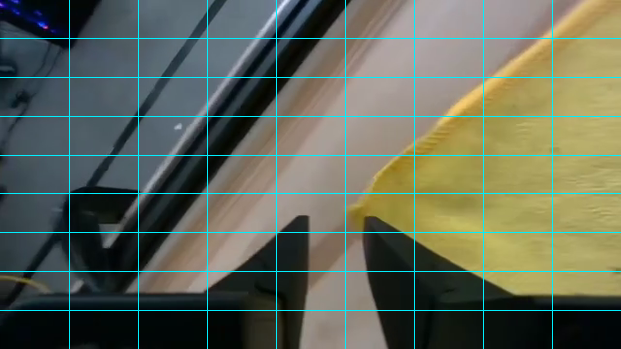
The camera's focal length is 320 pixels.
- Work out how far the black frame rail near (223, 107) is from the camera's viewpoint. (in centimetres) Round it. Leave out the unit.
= 19
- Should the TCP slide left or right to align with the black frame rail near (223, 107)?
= left
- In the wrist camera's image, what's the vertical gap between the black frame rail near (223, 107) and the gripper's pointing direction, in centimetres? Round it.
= up 3
